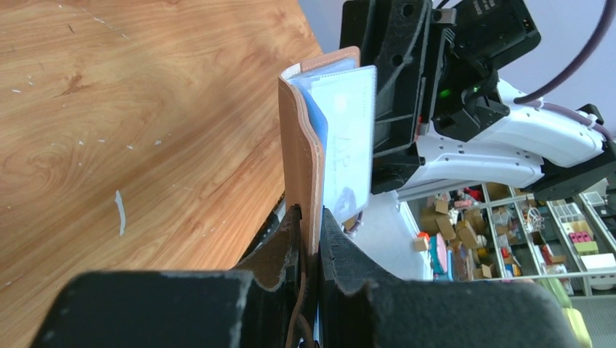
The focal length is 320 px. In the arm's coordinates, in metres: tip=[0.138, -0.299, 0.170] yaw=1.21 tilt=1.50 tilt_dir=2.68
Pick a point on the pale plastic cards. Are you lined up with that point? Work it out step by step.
Pale plastic cards: at (349, 138)
Going straight down, the gripper lands at: (132, 266)
Error right in the picture ≈ 0.013 m
Error up in the picture ≈ 0.045 m
Picture right, in the arm's axes = (cos(yaw), sin(yaw)) = (cos(1.21), sin(1.21)) = (0.353, 0.936)
Picture up, in the arm's axes = (-sin(yaw), cos(yaw)) = (-0.936, 0.353)
Move = error right · picture right + error up · picture up = 0.013 · (0.353, 0.936) + 0.045 · (-0.936, 0.353) = (-0.038, 0.028) m
Goal = tip + move = (0.138, -0.299) + (-0.038, 0.028) = (0.100, -0.271) m
Distance to move = √((-0.038)² + 0.028²) = 0.047 m
Lined up (within 0.02 m)? 0.047 ≥ 0.02, so no
